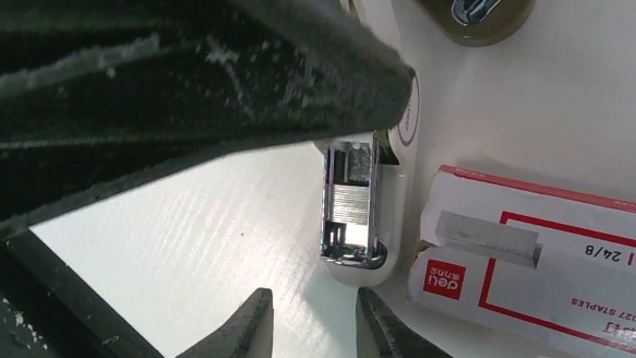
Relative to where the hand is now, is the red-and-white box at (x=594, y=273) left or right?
right

